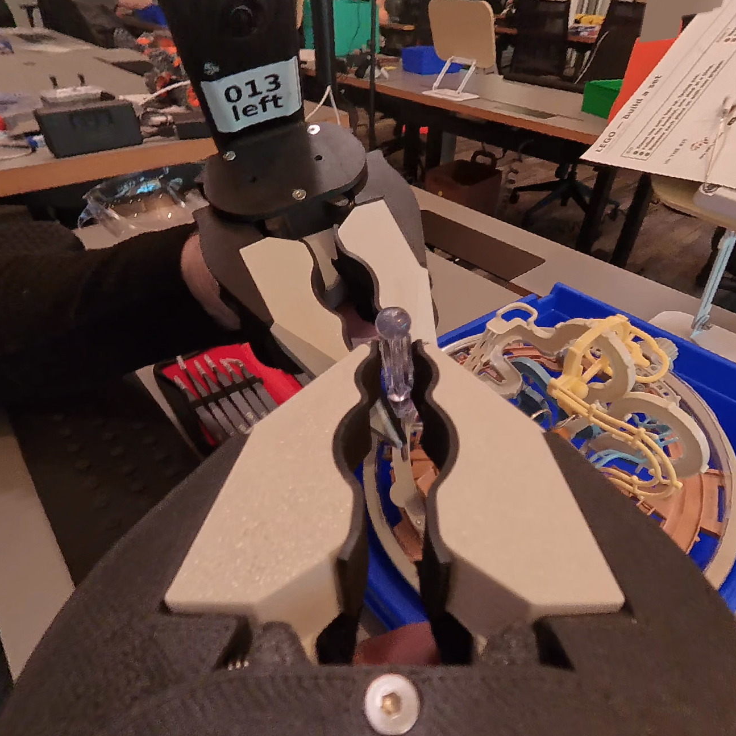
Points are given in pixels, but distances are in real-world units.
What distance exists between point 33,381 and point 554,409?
1.303 feet

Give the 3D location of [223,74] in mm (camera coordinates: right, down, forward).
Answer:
(-54, -111, 184)

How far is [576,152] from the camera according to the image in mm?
1777

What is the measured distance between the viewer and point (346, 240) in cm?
19.0

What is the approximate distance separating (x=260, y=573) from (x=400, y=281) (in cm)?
13.0

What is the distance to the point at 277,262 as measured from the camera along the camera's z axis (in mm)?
186

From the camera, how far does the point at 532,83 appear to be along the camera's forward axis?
238.2 cm

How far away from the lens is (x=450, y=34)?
6.730 feet

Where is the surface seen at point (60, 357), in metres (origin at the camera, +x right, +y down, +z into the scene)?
(-0.235, -0.006, 0.371)

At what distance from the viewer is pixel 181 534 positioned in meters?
0.07

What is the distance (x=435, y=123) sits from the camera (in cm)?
225.6

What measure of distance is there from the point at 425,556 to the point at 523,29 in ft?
15.70

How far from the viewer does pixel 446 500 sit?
77 mm

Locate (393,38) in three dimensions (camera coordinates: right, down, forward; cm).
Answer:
(30.0, -344.0, 497.9)

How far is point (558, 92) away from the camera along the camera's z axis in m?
2.25
